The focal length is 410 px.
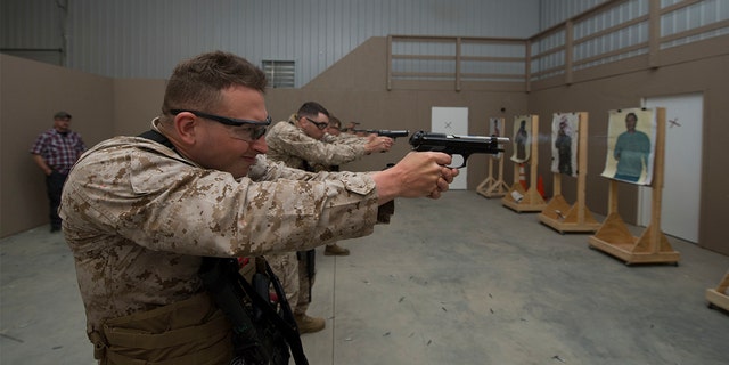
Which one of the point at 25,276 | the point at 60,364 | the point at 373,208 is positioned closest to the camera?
the point at 373,208

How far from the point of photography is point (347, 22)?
9969 millimetres

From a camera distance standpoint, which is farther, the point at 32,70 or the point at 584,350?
the point at 32,70

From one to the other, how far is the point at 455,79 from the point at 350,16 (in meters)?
3.02

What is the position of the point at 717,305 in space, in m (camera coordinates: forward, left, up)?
(2.97, -2.54, -0.88)

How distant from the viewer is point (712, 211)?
182 inches

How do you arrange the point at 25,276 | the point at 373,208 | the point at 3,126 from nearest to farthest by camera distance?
1. the point at 373,208
2. the point at 25,276
3. the point at 3,126

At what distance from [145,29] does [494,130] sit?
27.4 ft

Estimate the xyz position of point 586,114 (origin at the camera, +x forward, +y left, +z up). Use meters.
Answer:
(5.13, -2.75, 0.84)

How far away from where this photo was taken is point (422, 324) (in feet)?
9.12

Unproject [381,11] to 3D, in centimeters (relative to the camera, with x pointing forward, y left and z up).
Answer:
(1001, -40, 413)

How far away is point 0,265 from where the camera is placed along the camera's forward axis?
13.3 ft

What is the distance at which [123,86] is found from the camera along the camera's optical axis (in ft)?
26.5

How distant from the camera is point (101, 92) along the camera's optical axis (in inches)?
296

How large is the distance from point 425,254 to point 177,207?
383cm

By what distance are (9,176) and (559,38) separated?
939cm

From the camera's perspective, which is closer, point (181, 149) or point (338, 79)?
point (181, 149)

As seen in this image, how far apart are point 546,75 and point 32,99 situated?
29.8 ft

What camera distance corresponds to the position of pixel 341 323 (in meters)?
2.81

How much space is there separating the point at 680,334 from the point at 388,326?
72.9 inches

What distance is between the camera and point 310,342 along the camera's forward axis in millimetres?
2561

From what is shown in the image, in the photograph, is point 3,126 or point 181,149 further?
point 3,126

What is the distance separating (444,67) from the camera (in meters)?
9.62
